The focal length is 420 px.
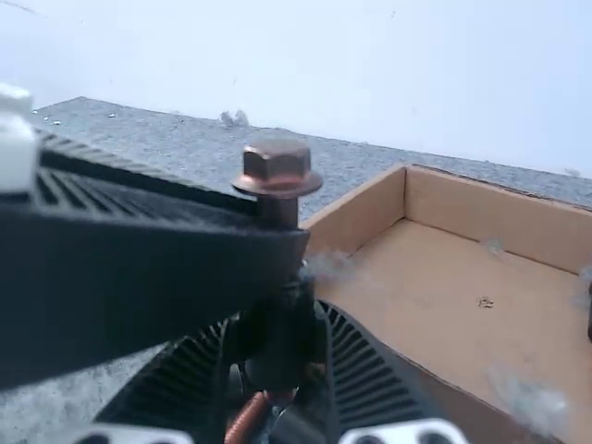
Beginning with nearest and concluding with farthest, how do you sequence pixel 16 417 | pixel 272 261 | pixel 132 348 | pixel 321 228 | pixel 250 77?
1. pixel 132 348
2. pixel 272 261
3. pixel 16 417
4. pixel 321 228
5. pixel 250 77

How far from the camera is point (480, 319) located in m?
0.216

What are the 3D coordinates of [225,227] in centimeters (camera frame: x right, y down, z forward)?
(-1.6, 0.1, 8.2)

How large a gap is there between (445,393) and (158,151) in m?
0.362

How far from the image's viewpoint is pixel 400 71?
401 millimetres

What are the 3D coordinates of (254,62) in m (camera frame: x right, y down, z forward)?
(-0.056, -0.178, 0.466)

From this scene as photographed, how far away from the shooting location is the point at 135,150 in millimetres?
435

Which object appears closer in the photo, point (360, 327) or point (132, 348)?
point (132, 348)

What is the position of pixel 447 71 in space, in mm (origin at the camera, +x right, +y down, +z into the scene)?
(130, -138, 382)

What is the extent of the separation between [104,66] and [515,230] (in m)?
0.556

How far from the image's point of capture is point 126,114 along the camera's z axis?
543 millimetres

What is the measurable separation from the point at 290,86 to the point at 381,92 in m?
0.103

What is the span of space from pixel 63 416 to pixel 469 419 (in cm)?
16.7

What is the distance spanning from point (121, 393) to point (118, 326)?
0.023 m

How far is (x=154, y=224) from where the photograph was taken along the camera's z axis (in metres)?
0.065

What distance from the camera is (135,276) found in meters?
0.065

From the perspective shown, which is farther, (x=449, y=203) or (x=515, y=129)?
(x=515, y=129)

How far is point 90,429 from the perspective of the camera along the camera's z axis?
7.0 cm

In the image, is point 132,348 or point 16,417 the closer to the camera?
point 132,348

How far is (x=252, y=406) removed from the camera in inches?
6.93

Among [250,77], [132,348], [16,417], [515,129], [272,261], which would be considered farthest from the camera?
[250,77]

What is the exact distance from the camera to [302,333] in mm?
113

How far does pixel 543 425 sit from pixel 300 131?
37.6 centimetres
